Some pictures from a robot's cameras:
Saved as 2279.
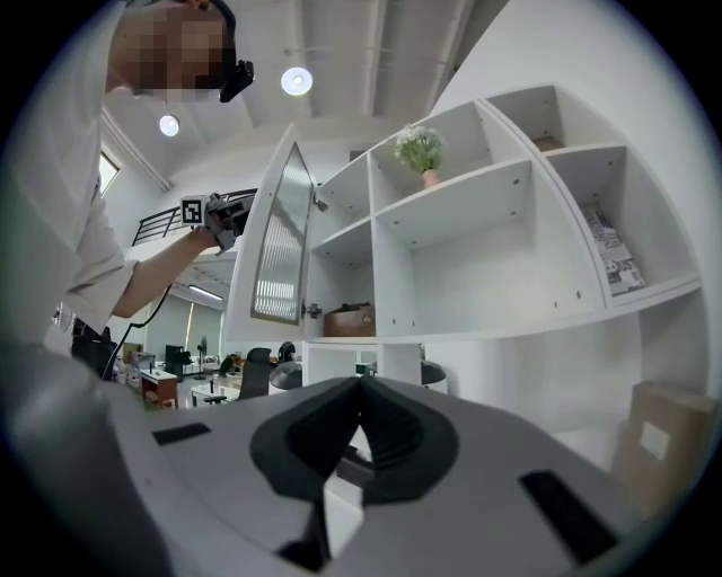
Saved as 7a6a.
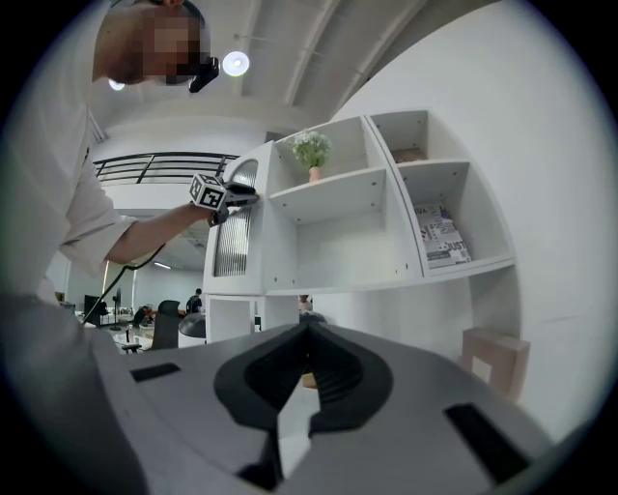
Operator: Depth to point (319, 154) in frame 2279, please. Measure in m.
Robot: around 2.718 meters
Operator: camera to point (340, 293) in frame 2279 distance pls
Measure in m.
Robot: around 0.668 meters
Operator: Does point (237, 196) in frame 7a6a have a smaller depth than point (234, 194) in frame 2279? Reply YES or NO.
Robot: YES
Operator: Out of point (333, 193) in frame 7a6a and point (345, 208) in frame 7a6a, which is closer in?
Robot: point (333, 193) in frame 7a6a
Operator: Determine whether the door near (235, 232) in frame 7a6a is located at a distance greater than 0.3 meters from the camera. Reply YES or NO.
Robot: YES
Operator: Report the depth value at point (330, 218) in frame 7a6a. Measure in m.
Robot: around 0.633 meters
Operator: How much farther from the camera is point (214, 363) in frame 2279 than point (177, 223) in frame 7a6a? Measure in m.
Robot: 3.249 meters
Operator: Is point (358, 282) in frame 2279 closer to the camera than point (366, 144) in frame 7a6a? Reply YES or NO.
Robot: NO
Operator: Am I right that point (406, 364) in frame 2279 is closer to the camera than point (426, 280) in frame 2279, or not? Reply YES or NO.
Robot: YES
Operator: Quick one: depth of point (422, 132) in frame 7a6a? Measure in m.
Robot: around 0.447 meters
